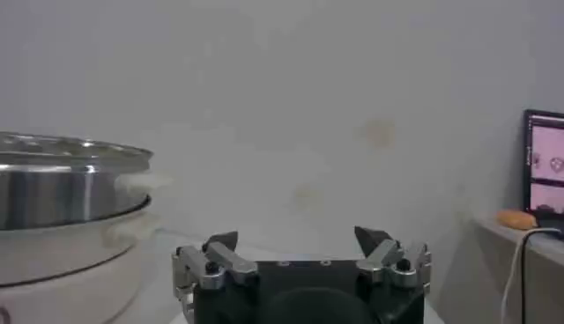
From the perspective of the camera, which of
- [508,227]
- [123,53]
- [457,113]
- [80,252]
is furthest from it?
[123,53]

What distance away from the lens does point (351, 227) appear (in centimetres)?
68.8

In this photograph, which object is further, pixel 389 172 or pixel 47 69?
pixel 47 69

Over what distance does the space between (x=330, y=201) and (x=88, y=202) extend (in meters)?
0.50

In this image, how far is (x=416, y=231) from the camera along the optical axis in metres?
0.68

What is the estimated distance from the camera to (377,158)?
2.199 ft

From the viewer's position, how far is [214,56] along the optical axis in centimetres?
69.3

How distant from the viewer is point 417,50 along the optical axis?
2.120 feet

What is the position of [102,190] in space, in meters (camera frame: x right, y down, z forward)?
(-0.209, 0.028, 0.329)

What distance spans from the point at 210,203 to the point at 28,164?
44.9 centimetres

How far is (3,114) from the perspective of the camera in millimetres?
754

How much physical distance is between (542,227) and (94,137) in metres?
1.03

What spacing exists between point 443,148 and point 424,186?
97mm

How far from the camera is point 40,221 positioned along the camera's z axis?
0.29m

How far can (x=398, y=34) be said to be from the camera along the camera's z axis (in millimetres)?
648

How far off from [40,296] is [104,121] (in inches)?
21.39

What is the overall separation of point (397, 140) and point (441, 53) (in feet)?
0.71

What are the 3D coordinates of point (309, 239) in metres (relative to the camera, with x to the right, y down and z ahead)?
(0.062, 0.177, 0.698)

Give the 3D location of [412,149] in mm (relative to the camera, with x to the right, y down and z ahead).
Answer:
(298, -39, 662)

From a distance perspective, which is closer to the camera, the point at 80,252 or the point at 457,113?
the point at 80,252

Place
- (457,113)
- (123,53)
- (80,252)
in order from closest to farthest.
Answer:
(80,252)
(457,113)
(123,53)

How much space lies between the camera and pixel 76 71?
2.415 ft

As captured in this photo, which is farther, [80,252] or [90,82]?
[90,82]
